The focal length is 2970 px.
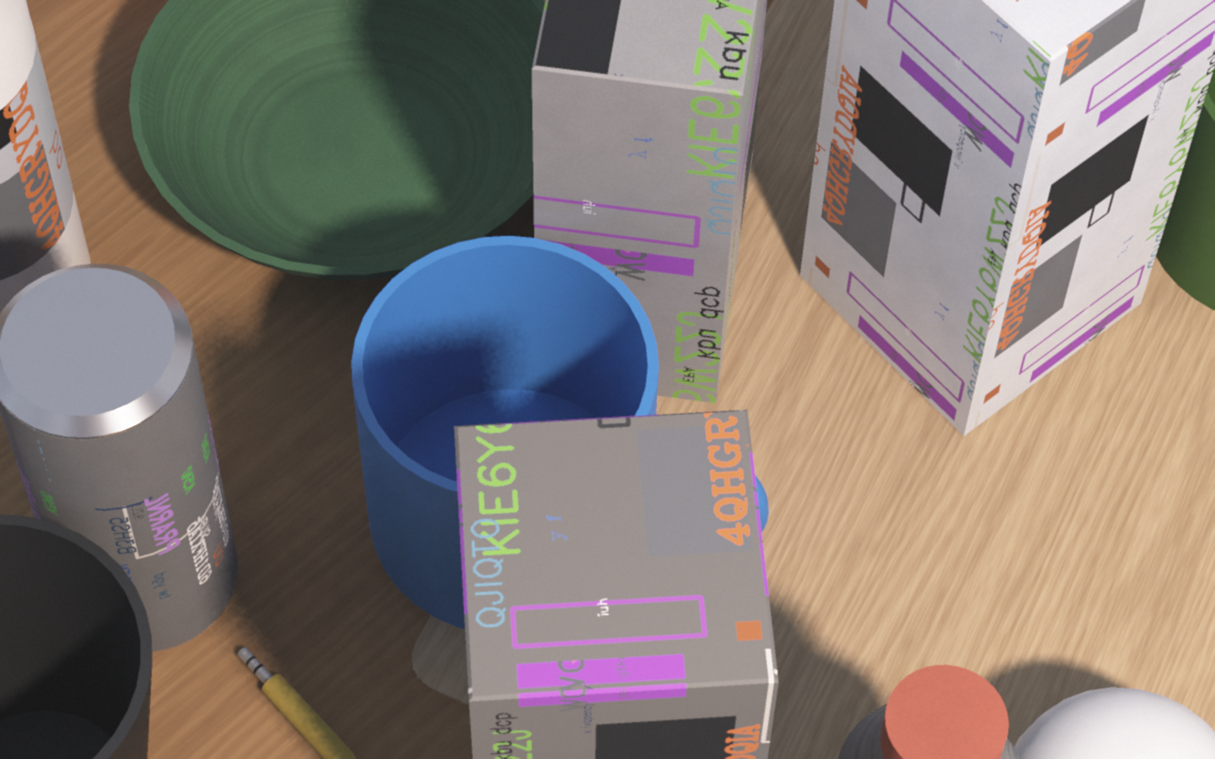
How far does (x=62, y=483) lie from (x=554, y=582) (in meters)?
0.178

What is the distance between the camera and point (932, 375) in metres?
0.900

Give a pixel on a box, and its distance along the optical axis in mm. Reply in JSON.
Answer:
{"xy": [652, 158], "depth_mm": 806}

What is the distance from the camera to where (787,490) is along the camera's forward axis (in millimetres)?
897

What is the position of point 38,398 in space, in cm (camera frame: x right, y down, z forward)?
(-14.5, 0.5, 75.6)

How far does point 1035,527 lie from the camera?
891 millimetres

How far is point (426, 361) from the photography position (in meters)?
0.879

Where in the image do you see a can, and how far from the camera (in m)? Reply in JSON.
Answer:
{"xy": [121, 436], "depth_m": 0.758}

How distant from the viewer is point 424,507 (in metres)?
0.815

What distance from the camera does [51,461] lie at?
2.524ft

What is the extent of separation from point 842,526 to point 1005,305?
8.9 centimetres

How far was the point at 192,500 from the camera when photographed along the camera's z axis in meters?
0.807

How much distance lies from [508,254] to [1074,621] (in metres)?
0.200

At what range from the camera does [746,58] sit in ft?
2.564

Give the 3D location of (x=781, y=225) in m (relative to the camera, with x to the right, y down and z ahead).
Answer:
(0.056, -0.049, 0.947)

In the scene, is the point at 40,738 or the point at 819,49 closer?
the point at 40,738

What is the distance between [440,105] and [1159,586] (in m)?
0.278

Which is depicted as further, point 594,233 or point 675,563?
point 594,233
